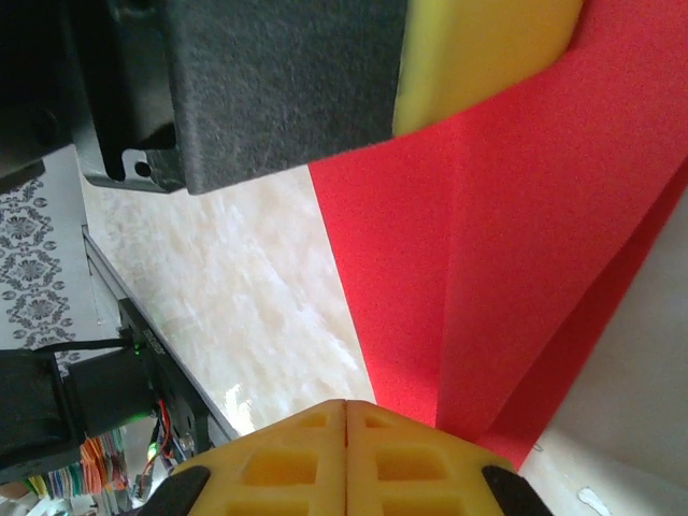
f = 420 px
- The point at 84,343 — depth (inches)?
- About 13.5 in.
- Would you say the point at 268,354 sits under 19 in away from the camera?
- Yes
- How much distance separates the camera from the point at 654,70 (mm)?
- Its depth is about 65 mm.
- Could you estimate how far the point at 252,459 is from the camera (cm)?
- Approximately 6.8 cm.
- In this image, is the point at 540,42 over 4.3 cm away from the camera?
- Yes
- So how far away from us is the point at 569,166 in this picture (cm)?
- Roughly 7.7 cm from the viewpoint.
